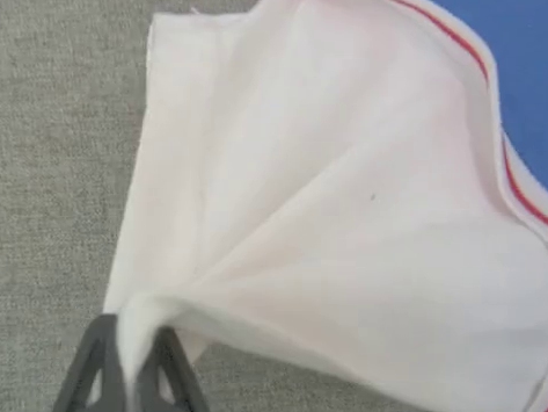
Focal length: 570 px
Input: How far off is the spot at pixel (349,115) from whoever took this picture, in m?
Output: About 0.178 meters.
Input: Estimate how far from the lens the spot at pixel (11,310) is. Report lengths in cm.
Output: About 13.9 centimeters.
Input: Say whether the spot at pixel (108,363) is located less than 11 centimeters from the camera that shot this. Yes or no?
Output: Yes.
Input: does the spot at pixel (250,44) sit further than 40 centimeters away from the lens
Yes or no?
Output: No.
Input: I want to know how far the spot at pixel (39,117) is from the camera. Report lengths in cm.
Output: About 16.1 centimeters.
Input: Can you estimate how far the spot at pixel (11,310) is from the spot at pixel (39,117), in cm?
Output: About 5.8 centimeters.
